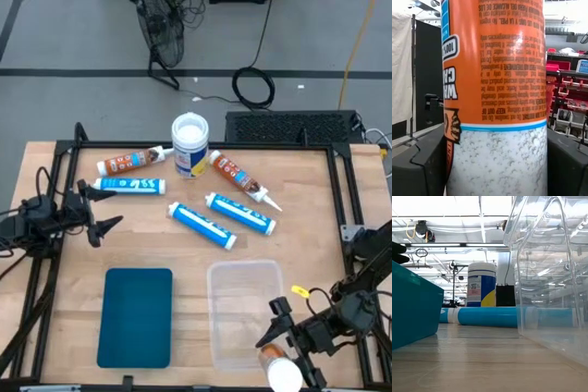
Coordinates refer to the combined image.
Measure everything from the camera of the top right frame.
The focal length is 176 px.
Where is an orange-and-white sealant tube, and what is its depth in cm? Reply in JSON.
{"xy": [495, 81], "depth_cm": 6.4}
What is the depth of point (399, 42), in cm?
216.4
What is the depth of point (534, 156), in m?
0.068
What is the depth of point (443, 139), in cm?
8.1
